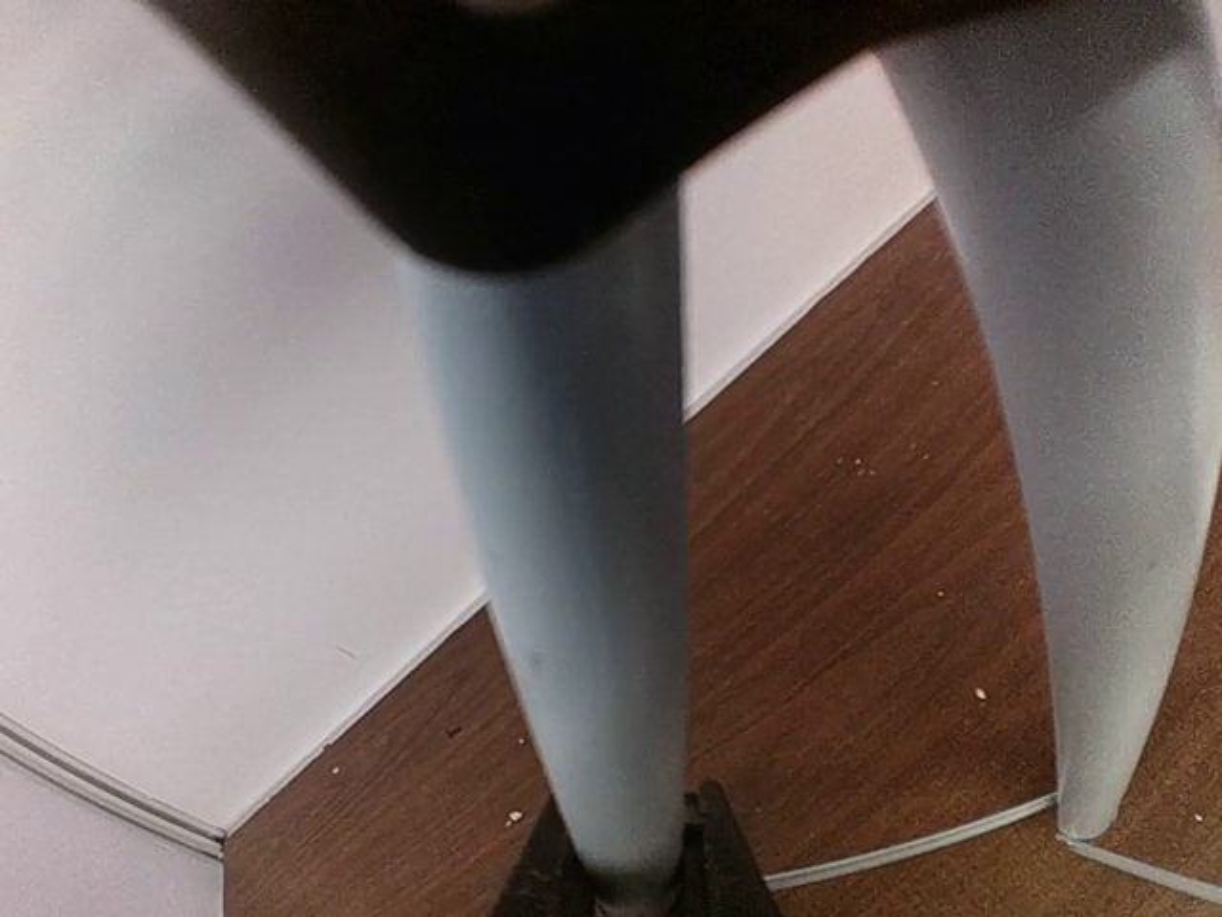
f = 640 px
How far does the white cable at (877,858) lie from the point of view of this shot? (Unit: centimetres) roughly 21.1cm
